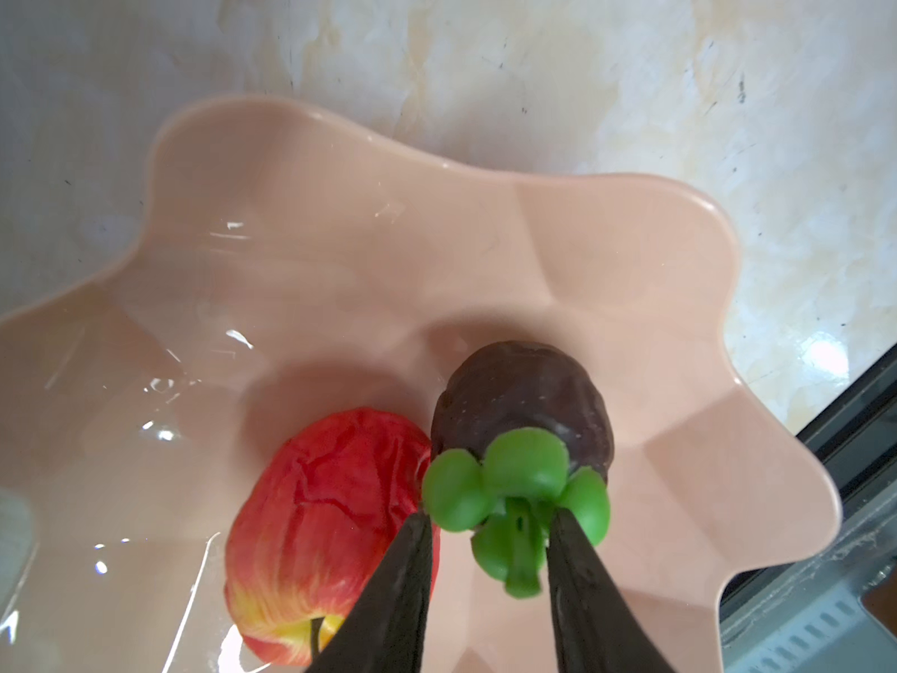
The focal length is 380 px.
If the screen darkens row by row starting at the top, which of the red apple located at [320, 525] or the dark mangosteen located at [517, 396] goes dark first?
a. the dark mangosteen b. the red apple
a

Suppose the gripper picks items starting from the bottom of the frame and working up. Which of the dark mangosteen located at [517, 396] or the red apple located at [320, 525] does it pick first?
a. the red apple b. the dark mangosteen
a

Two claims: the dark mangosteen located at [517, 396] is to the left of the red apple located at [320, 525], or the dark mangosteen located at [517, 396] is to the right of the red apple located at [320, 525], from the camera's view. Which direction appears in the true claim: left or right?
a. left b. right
b

